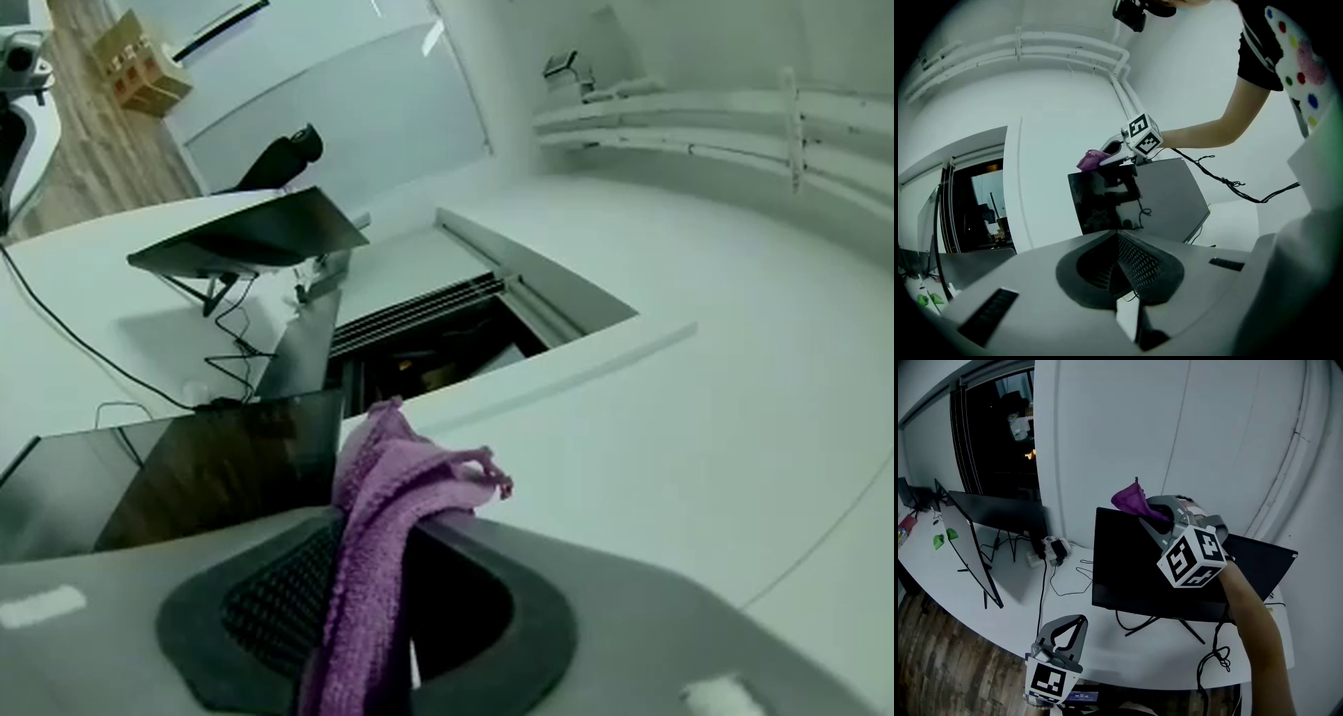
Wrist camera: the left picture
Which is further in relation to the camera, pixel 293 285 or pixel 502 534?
pixel 293 285

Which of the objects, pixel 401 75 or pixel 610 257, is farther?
pixel 401 75

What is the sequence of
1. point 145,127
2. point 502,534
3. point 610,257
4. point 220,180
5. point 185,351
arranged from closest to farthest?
1. point 502,534
2. point 185,351
3. point 610,257
4. point 145,127
5. point 220,180

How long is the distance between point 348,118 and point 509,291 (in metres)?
1.938

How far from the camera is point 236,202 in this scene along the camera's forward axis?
100.5 centimetres

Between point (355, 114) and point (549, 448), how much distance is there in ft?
8.622

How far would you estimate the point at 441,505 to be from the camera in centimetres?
9.7

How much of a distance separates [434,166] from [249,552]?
279.2cm

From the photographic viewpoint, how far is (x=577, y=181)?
198.4cm

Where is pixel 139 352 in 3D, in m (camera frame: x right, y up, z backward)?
(-0.580, 0.008, -0.405)

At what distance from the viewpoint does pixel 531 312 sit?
1.225 meters

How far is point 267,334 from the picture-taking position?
3.097 ft

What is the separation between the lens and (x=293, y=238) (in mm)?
561

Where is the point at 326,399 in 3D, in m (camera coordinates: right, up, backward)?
(-0.072, -0.026, -0.174)

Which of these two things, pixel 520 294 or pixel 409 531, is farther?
pixel 520 294

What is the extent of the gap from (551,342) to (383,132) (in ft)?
7.110

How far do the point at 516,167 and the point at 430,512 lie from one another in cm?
296.9

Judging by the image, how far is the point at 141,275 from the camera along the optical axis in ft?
1.479

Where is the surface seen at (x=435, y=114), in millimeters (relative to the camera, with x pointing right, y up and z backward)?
(5, 1932, -2117)

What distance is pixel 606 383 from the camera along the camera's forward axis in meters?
0.621

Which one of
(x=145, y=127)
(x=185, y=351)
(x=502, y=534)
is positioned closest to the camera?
(x=502, y=534)

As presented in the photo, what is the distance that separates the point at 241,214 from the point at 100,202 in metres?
1.590

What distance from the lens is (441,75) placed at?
196.2cm
